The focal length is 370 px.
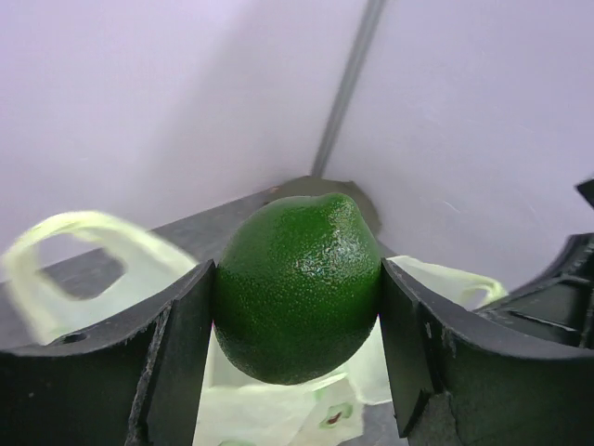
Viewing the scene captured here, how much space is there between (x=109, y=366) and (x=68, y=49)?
0.527 m

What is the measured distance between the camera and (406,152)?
0.835 meters

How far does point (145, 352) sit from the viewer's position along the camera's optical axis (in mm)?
76

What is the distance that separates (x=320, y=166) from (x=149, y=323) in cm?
95.9

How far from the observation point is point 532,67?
0.617 metres

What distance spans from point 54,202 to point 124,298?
13.12 inches

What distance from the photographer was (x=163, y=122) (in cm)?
61.0

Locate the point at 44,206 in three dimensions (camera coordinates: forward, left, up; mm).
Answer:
(555, 398, 27)

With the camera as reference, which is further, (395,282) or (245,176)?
(245,176)

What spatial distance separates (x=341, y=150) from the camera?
965mm

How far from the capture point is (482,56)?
0.664 metres

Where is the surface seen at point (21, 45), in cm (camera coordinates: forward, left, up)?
(41.9, 32.6, 20.7)

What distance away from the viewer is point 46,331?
29.6 cm

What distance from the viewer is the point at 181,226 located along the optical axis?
2.527 feet

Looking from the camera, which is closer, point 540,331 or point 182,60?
point 540,331

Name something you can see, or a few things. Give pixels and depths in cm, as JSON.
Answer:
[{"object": "avocado", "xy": [299, 287], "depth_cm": 12.3}, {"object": "bag", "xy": [278, 409], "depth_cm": 28.6}]

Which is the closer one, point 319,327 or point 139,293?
point 319,327

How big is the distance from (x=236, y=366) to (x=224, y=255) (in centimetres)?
4.2
